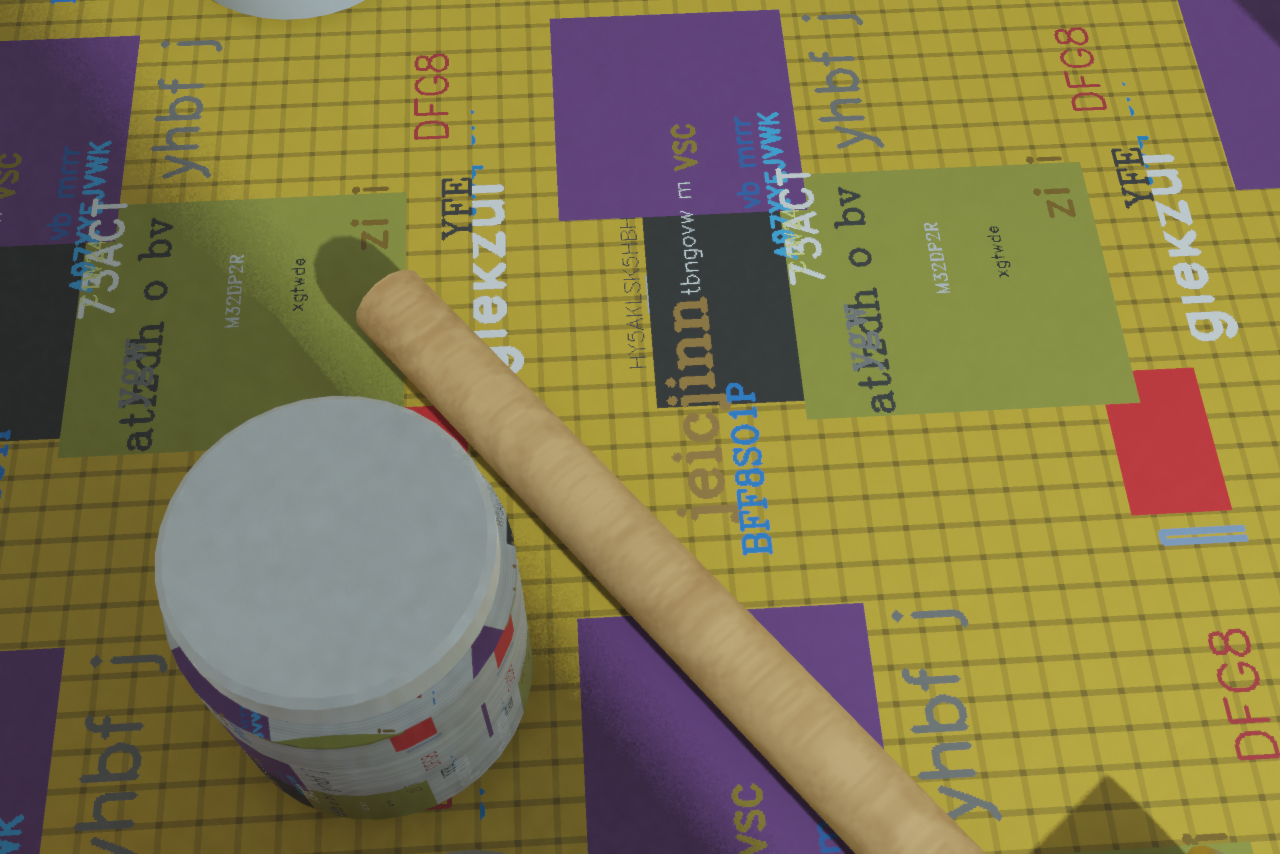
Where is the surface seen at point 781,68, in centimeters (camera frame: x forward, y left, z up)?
(52.7, -5.0, 12.8)

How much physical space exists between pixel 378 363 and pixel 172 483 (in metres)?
0.07

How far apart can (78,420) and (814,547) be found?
23.0 centimetres

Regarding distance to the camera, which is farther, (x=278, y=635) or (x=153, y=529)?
(x=153, y=529)

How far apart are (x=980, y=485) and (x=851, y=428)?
0.04 meters

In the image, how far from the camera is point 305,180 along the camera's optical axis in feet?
1.65

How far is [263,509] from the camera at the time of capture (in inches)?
13.38

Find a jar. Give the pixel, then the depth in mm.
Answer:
[348, 604], 329 mm

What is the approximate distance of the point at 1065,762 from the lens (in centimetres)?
41.1

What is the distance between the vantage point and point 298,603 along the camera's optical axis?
329 mm

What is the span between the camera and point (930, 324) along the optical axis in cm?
47.8

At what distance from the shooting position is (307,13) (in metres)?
0.53

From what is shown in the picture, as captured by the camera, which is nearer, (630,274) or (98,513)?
(98,513)

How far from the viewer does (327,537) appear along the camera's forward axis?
0.34 metres

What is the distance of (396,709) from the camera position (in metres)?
0.34

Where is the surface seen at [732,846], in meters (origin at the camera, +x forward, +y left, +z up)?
(0.400, -0.025, -0.113)

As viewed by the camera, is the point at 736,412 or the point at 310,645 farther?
the point at 736,412

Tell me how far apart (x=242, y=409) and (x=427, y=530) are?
147 mm
